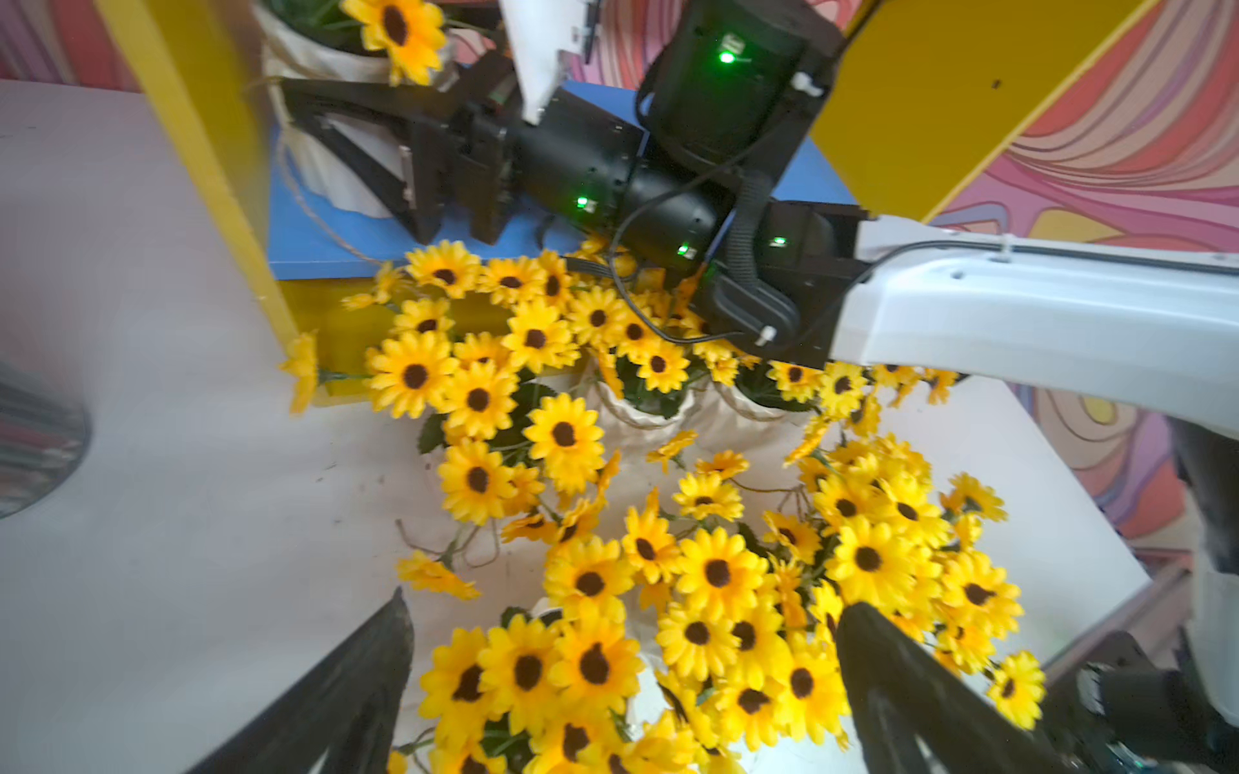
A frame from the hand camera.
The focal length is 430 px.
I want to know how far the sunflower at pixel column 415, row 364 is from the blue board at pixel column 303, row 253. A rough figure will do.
It's about 9 cm.
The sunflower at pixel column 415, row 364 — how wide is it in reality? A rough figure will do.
Around 3 cm across.
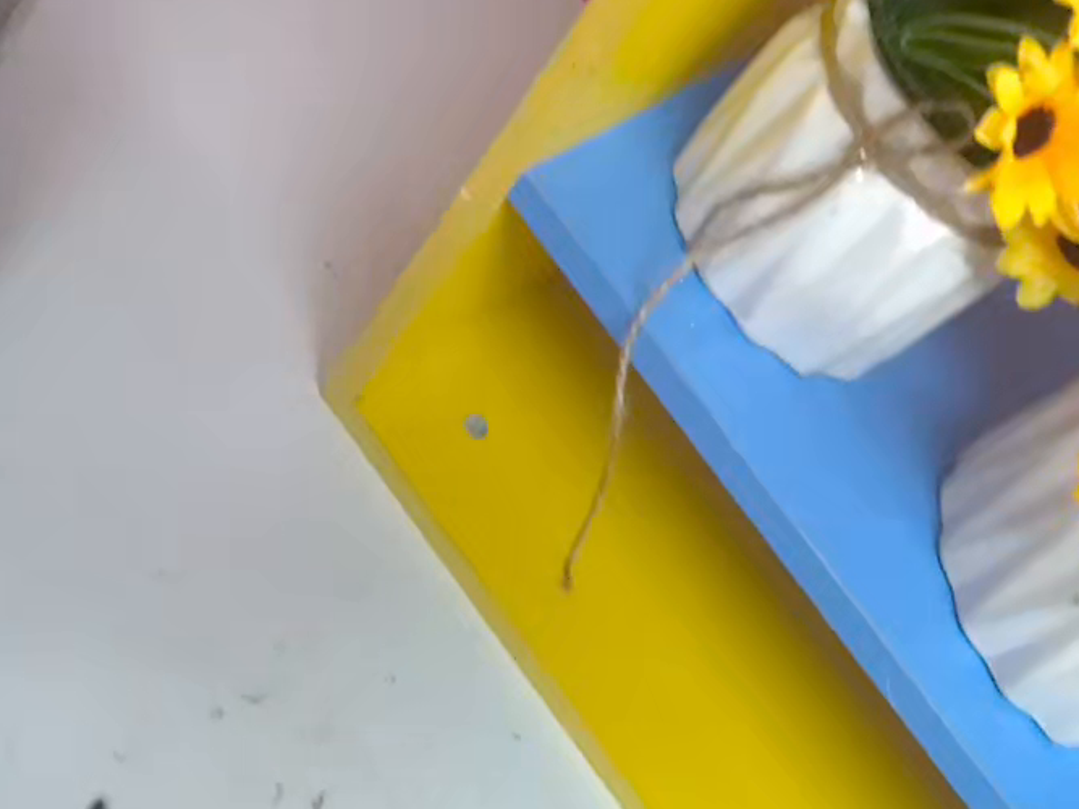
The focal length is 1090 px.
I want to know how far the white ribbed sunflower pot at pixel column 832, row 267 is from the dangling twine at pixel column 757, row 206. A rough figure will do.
It's about 2 cm.
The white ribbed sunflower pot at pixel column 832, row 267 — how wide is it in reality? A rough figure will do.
Around 7 cm across.
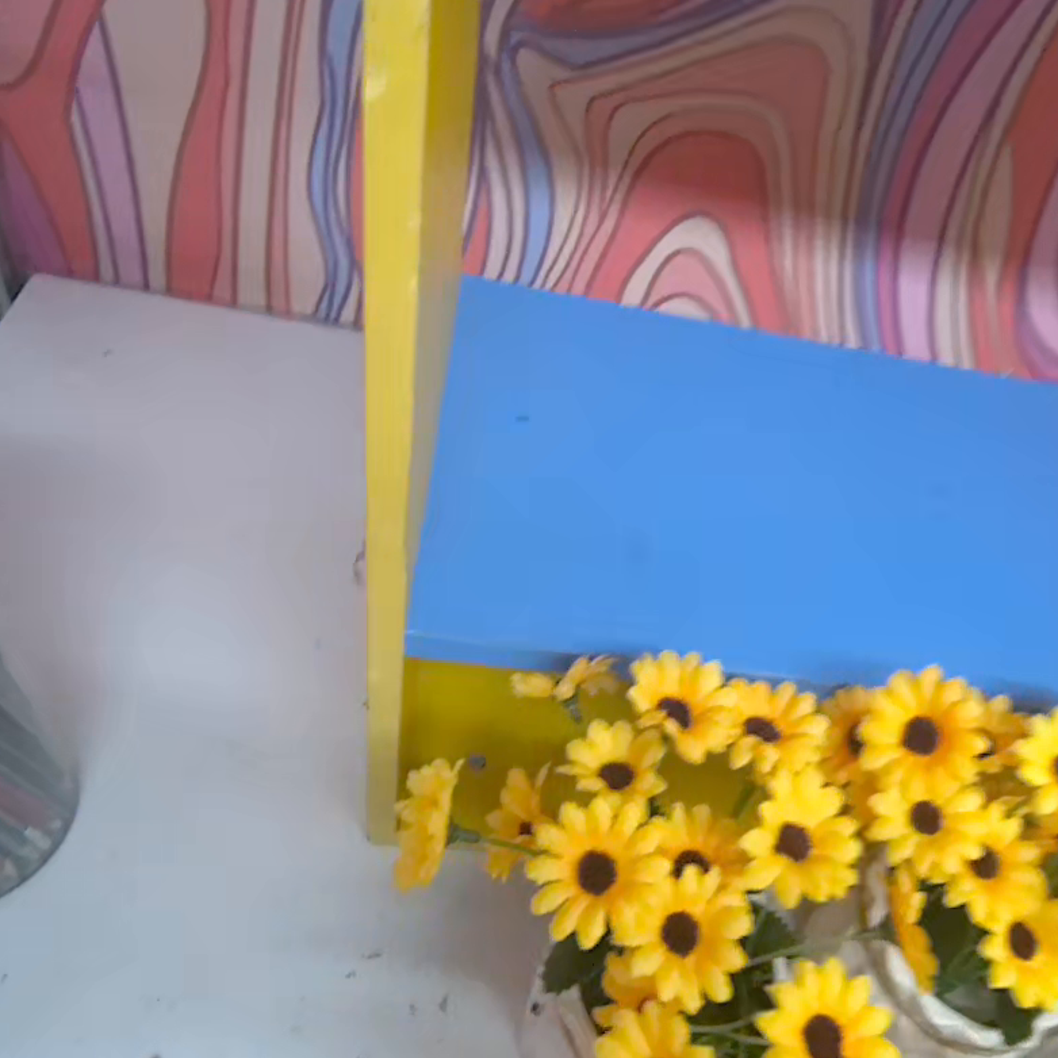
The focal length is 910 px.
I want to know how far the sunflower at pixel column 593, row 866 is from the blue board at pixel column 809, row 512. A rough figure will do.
It's about 18 cm.
